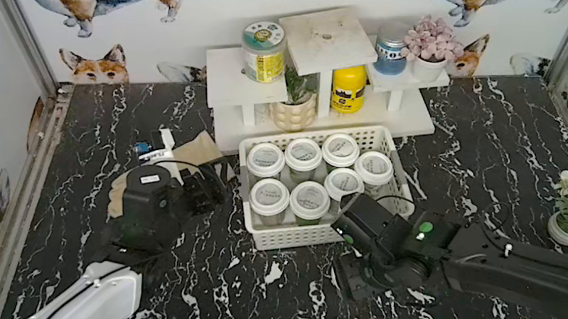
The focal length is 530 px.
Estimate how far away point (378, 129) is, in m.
1.054
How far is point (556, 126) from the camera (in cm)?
115.9
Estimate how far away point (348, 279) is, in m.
0.753
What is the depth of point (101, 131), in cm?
115.6
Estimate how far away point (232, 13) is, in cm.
110.9
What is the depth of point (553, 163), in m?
1.098
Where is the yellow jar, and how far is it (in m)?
(349, 82), 1.090 m
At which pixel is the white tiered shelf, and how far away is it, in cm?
(332, 84), 108.9 cm
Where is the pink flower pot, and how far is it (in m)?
(429, 45), 0.943 m
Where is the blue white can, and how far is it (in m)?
(389, 59), 1.001 m
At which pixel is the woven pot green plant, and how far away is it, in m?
(297, 111), 1.078 m
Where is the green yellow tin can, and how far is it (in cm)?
(264, 42), 96.7 cm
